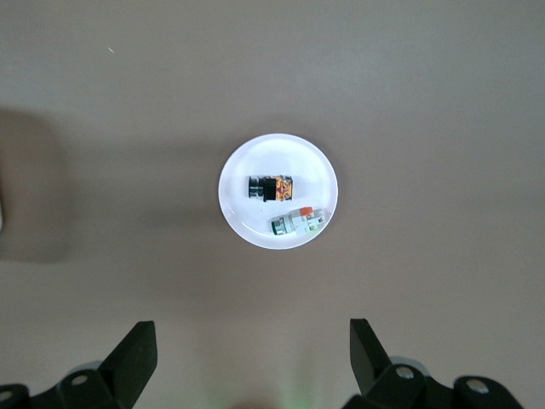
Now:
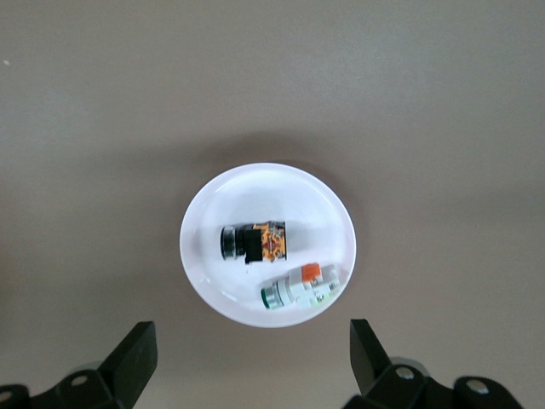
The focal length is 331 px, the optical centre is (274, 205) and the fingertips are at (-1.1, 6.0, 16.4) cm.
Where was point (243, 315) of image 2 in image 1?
[258, 240]
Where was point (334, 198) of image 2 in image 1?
[326, 162]
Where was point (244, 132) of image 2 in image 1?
[269, 113]
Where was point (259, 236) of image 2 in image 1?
[274, 183]
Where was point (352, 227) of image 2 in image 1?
[337, 182]
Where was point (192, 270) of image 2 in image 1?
[225, 205]
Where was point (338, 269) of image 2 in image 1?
[324, 211]
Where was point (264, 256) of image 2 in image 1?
[276, 196]
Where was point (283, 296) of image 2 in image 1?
[287, 225]
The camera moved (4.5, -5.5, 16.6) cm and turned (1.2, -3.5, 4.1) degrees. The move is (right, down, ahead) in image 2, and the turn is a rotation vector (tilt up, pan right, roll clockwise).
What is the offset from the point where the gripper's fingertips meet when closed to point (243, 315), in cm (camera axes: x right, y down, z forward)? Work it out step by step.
Same point in image 1: (258, 240)
Lens distortion: small
Without the rotation = (258, 240) rotated by (-1.2, 3.5, -4.1) degrees = (281, 247)
Parallax in y = 247 − 315 = -68 px
Pixels from centre = 247 − 205 = 42 px
Depth = (focal length × move down − pixels from centre × move ahead) ÷ parallax = (331 × (-5.5) − 42 × 16.6) ÷ (-68) = (-1820.5 − 697.2) ÷ (-68) = -2517.7 ÷ (-68) = 37.0 cm
Right of the camera = (x − centre x) × depth ÷ focal length = (243 − 274) × 37.0 ÷ 331 = -3.5 cm
Down from the camera = (y − centre y) × depth ÷ focal length = (315 − 205) × 37.0 ÷ 331 = 12.3 cm
Offset = (right, down, depth) − fingertips = (-3.5, 12.3, 37.0) − (-1.1, 6.0, 16.4) = (-2.4, 6.3, 20.6) cm
Between the fingers? no
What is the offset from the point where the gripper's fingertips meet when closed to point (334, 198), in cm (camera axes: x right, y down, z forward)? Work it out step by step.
Same point in image 1: (326, 162)
Lens distortion: small
Without the rotation = (326, 162) rotated by (-1.2, 3.5, -4.1) degrees = (344, 164)
Parallax in y = 164 − 198 = -34 px
Pixels from centre = 164 − 205 = -41 px
Depth = (focal length × move down − pixels from centre × move ahead) ÷ parallax = (331 × (-5.5) − (-41) × 16.6) ÷ (-34) = (-1820.5 − (-680.6)) ÷ (-34) = -1139.9 ÷ (-34) = 33.5 cm
Right of the camera = (x − centre x) × depth ÷ focal length = (334 − 274) × 33.5 ÷ 331 = 6.1 cm
Down from the camera = (y − centre y) × depth ÷ focal length = (198 − 205) × 33.5 ÷ 331 = -0.7 cm
Offset = (right, down, depth) − fingertips = (6.1, -0.7, 33.5) − (-1.1, 6.0, 16.4) = (7.2, -6.7, 17.1) cm
Between the fingers? no
